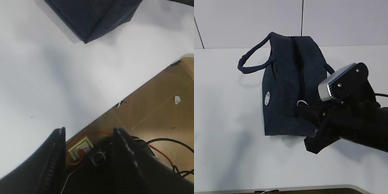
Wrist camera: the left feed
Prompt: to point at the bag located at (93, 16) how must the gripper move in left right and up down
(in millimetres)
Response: right: 8 mm; up: 69 mm

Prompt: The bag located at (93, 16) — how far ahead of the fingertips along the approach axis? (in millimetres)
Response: 211 mm

